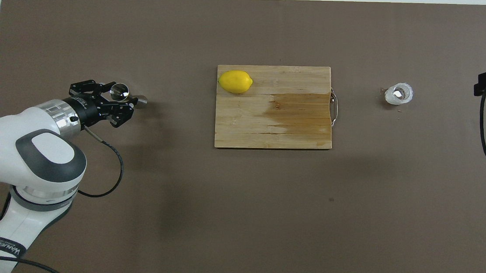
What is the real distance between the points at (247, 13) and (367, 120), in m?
0.492
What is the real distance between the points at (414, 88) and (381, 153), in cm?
21.7
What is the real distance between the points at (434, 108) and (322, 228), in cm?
48.0
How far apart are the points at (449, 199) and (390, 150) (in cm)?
21.3
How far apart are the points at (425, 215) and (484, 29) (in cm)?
59.8
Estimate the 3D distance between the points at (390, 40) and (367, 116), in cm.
25.0
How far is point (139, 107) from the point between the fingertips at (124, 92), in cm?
9.6
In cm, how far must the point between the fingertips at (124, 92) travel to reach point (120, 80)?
12.7
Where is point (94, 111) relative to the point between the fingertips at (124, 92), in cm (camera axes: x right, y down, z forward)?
-0.1, 5.1, -12.7
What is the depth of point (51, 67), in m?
0.894
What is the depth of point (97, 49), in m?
0.898
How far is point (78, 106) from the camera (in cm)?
63.1
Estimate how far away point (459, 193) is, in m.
0.857
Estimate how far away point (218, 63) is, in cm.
89.7
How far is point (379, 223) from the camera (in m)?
0.846
